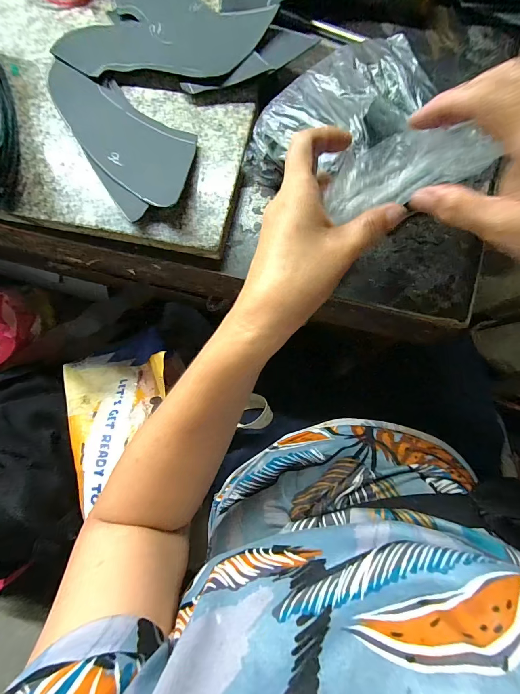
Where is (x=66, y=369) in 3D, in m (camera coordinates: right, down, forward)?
(-0.274, 0.032, 0.456)

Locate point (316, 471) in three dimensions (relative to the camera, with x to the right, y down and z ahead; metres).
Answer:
(0.056, 0.122, 0.317)

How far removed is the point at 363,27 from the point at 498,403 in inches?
32.40

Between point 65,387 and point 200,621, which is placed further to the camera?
point 65,387

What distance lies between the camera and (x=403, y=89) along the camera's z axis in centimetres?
25.6

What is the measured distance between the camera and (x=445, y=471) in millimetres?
307

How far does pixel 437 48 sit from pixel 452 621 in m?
0.455

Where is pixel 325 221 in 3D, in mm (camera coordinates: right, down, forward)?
(40, -77, 199)

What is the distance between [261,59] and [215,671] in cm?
44.8

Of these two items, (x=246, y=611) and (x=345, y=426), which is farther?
(x=345, y=426)

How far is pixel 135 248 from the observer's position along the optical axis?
308 millimetres

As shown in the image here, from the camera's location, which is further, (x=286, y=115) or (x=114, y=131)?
(x=114, y=131)

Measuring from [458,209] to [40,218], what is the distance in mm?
338

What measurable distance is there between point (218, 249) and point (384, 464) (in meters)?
0.252

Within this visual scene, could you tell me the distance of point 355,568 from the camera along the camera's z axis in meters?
0.210

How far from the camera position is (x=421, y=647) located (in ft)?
0.538

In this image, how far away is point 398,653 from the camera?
16.3 cm

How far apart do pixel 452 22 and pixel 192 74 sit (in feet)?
0.831

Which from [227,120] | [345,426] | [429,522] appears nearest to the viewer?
[429,522]

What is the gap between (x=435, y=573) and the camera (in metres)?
0.200

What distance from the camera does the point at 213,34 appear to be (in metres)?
0.301

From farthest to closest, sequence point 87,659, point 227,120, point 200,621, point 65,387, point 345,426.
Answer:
1. point 65,387
2. point 345,426
3. point 227,120
4. point 200,621
5. point 87,659

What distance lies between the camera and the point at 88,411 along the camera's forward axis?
0.419 m
